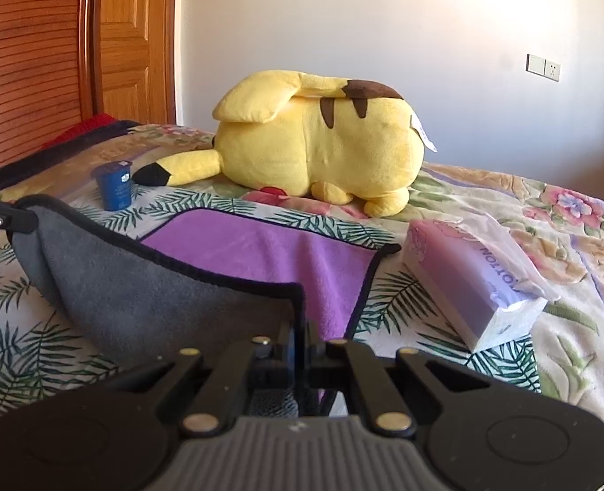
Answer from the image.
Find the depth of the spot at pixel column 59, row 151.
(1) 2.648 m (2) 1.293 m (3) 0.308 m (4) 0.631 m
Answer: 4
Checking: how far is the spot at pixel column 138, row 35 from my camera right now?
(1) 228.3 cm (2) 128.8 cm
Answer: 2
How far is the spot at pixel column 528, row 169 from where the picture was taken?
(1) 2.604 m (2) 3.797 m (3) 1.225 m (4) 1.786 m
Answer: 3
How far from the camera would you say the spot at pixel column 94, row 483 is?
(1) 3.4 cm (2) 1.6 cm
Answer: 1
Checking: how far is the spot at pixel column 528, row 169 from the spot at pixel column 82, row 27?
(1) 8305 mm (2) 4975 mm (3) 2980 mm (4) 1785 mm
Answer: 4
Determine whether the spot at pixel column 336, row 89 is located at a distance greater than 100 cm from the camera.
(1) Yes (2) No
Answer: 2
